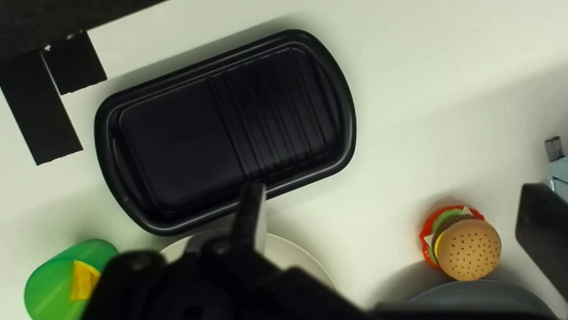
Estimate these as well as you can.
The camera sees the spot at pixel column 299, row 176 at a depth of 0.476 meters.
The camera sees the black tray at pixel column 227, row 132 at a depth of 0.491 meters.
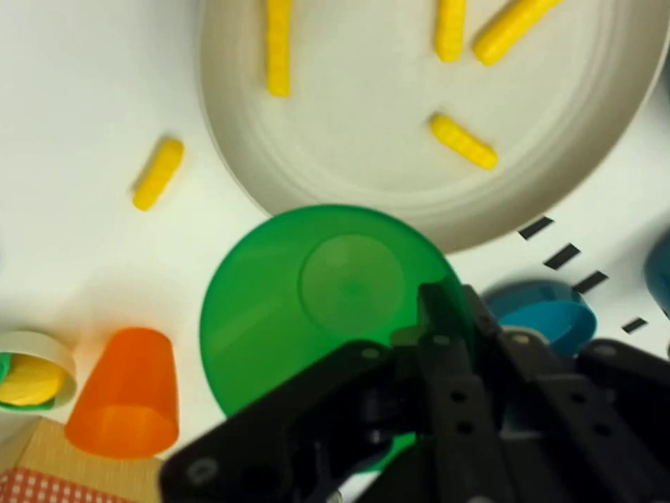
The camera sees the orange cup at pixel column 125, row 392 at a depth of 0.374 meters.
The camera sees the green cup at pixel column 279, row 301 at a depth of 0.178 meters.
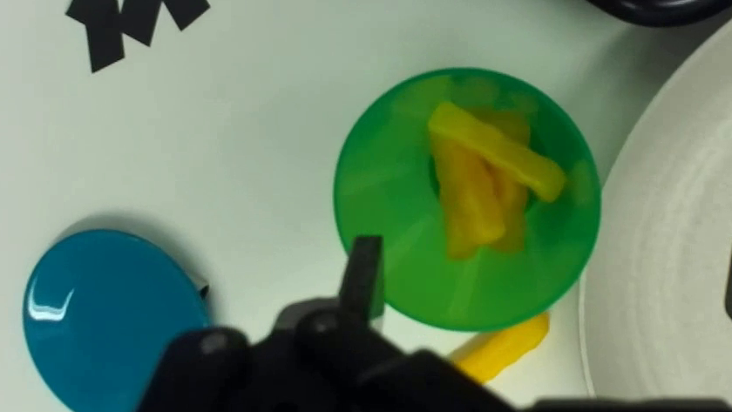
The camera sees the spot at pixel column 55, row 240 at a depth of 0.321 meters.
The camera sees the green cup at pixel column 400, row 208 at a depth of 0.224 meters.
